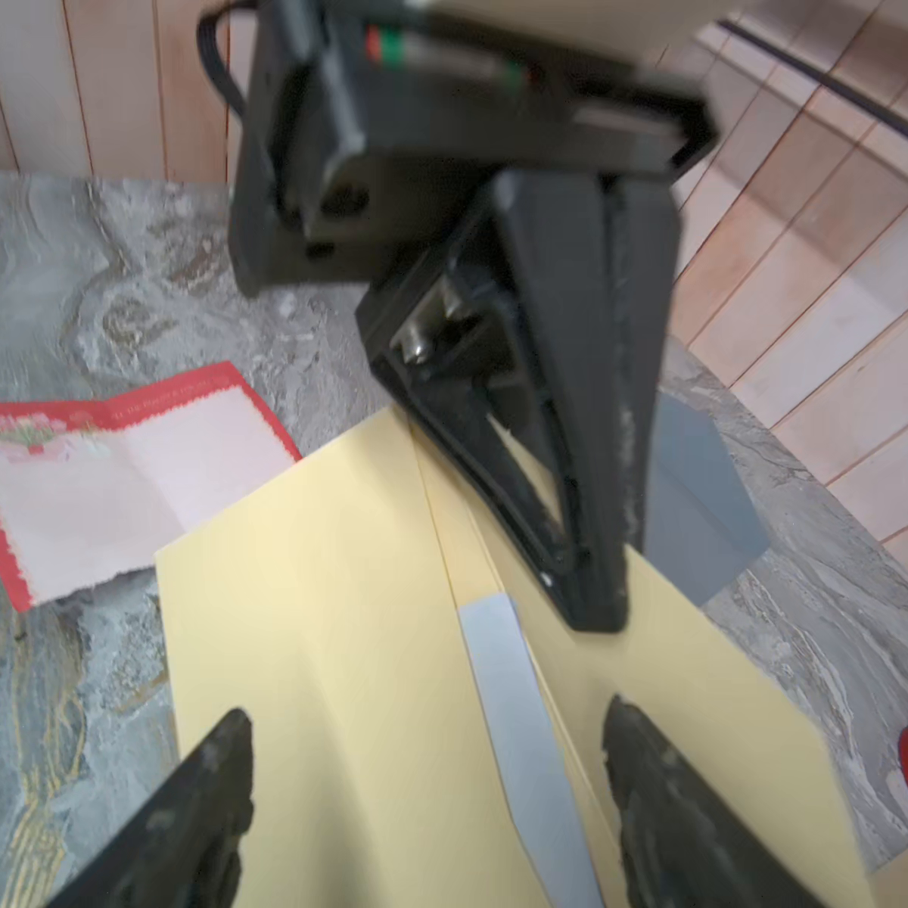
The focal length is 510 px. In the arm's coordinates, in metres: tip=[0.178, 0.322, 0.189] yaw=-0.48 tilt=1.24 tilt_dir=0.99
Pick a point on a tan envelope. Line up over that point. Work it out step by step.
Tan envelope: at (339, 667)
Spot straight below the gripper: (405, 775)
Gap right in the picture ~ -0.017 m
Gap up in the picture ~ 0.024 m
Picture right, in the arm's axes = (cos(yaw), sin(yaw)) = (cos(-0.48), sin(-0.48)) = (0.887, -0.462)
Picture up, in the arm's axes = (-sin(yaw), cos(yaw)) = (0.462, 0.887)
Move = gap right * picture right + gap up * picture up = -0.017 * (0.887, -0.462) + 0.024 * (0.462, 0.887) = (-0.004, 0.029) m
Target = tip + move = (0.178, 0.322) + (-0.004, 0.029) = (0.174, 0.351) m
Length of the move = sqrt((-0.004)**2 + 0.029**2) = 0.029 m
Lined up to begin with (within 0.02 m)? 0.029 >= 0.02, so no
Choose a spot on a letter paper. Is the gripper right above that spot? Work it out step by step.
Letter paper: at (93, 486)
Spot straight below the gripper: (405, 775)
Gap right in the picture ~ -0.151 m
Gap up in the picture ~ 0.148 m
Picture right, in the arm's axes = (cos(yaw), sin(yaw)) = (cos(-0.48), sin(-0.48)) = (0.887, -0.462)
Picture up, in the arm's axes = (-sin(yaw), cos(yaw)) = (0.462, 0.887)
Move = gap right * picture right + gap up * picture up = -0.151 * (0.887, -0.462) + 0.148 * (0.462, 0.887) = (-0.066, 0.201) m
Target = tip + move = (0.178, 0.322) + (-0.066, 0.201) = (0.112, 0.523) m
Length of the move = sqrt((-0.066)**2 + 0.201**2) = 0.212 m
Lined up (within 0.02 m)? 0.212 >= 0.02, so no
